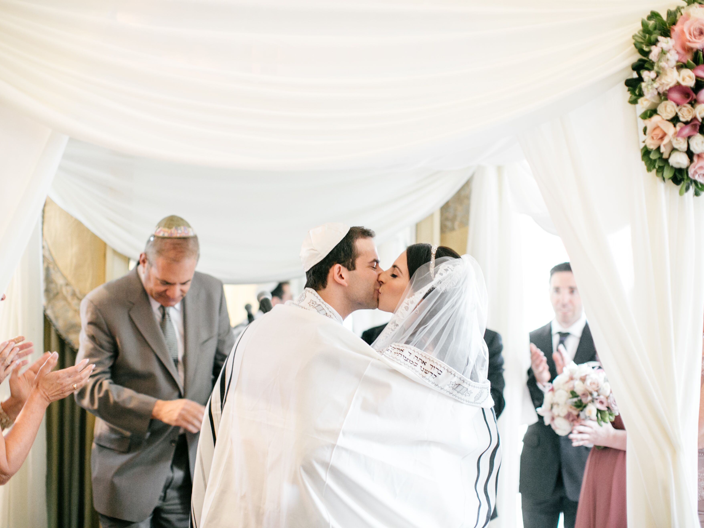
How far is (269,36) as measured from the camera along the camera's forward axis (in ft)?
6.52

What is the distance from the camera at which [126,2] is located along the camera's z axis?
1915mm

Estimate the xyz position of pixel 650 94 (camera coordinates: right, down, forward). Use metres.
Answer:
(1.11, -0.63, 2.18)

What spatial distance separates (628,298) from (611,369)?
0.90ft

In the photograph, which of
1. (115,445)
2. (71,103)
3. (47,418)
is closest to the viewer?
(71,103)

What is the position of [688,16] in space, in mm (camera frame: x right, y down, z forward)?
(1230, -905, 2145)

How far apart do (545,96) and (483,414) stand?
117 cm

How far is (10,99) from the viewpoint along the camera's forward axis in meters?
1.77

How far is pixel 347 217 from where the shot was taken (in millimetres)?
3965

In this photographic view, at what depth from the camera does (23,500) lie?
3264 millimetres

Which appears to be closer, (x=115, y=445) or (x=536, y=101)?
(x=536, y=101)

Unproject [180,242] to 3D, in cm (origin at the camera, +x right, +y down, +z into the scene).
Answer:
(-87, -11, 294)

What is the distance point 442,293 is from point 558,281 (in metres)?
1.73

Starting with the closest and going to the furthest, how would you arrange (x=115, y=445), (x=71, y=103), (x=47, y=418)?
1. (x=71, y=103)
2. (x=115, y=445)
3. (x=47, y=418)

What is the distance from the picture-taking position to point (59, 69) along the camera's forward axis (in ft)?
6.05

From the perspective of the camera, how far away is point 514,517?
3430 millimetres

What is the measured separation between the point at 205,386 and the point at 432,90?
76.4 inches

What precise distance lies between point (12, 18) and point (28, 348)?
3.90ft

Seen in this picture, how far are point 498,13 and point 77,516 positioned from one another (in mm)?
3681

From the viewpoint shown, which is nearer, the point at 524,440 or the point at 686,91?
the point at 686,91

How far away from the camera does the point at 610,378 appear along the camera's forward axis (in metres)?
2.20

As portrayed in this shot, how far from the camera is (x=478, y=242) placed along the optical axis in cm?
376

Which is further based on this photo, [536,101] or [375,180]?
[375,180]
